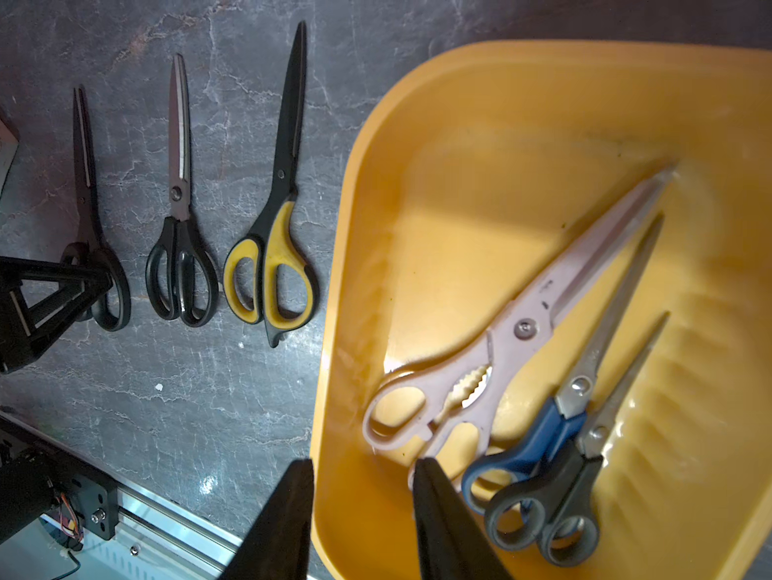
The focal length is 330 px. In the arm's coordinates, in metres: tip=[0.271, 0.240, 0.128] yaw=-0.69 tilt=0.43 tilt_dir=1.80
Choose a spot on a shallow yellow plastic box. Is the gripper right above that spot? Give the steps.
Shallow yellow plastic box: pixel (500, 146)
Where the gripper would land: (426, 342)
Offset right in the image: about 0.033 m
Offset up in the image: about 0.103 m
Image right, in the arm's axes = (cos(yaw), sin(yaw)) = (cos(-0.69), sin(-0.69)) = (0.771, -0.637)
Image up, in the arm's axes = (-sin(yaw), cos(yaw)) = (0.637, 0.771)
Move = offset right * image right + offset up * image up = 0.033 * (0.771, -0.637) + 0.103 * (0.637, 0.771) = (0.091, 0.058) m
Goal = tip + move = (0.271, 0.240) + (0.091, 0.058) = (0.362, 0.298) m
Distance to move = sqrt(0.091^2 + 0.058^2) = 0.108 m
Lined up (within 0.02 m)? 0.108 >= 0.02, so no
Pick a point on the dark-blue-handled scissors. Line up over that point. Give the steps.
Dark-blue-handled scissors: pixel (559, 420)
Where the gripper would land: (426, 342)
Offset right in the image: about 0.075 m
Offset up in the image: about -0.031 m
Image right, in the arm's axes = (cos(yaw), sin(yaw)) = (cos(-0.69), sin(-0.69)) = (0.771, -0.637)
Image up, in the arm's axes = (-sin(yaw), cos(yaw)) = (0.637, 0.771)
Move = offset right * image right + offset up * image up = 0.075 * (0.771, -0.637) + (-0.031) * (0.637, 0.771) = (0.038, -0.072) m
Goal = tip + move = (0.271, 0.240) + (0.038, -0.072) = (0.309, 0.168) m
Distance to move = sqrt(0.038^2 + (-0.072)^2) = 0.081 m
Lined up already (within 0.02 m)? 0.081 >= 0.02, so no
